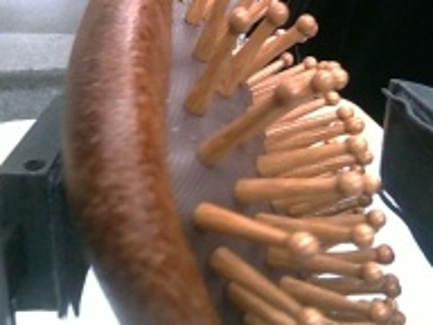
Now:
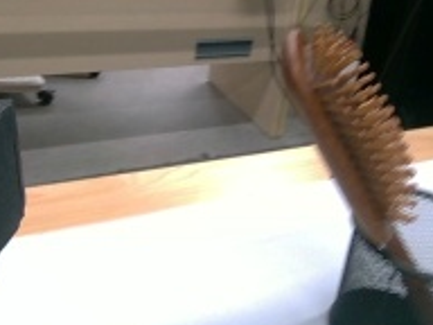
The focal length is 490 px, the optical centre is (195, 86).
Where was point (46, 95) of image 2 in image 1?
out of view
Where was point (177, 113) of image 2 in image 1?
[51, 12]
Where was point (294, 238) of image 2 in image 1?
hidden
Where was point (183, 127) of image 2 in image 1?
[56, 29]
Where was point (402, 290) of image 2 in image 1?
out of view
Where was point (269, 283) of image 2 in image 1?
out of view
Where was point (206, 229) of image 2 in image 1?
out of view
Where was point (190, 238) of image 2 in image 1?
out of view
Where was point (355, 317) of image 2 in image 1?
out of view
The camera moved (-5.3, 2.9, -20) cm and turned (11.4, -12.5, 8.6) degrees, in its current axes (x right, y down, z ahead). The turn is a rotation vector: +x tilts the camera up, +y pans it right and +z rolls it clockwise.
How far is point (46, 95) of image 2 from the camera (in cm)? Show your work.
Match in image 1: out of view, so can't triangulate
Estimated depth: about 196.7 cm
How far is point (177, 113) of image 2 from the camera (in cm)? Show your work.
Match in image 1: (51, 12)
Lens distortion: small
With the camera's turn undone = (51, 12) rotated by (-11.4, 12.5, -8.6) degrees = (161, 125)
Disparity in x = 161 - 177 = -16 px
Pixels from centre = 161 - 195 = -34 px
Depth = (focal length * move right - pixels from centre * move ahead) / disparity = (490 * (-5.3) - (-34) * (-20)) / (-16) = (-2597 - 680) / (-16) = -3277 / (-16) = 204.8 cm
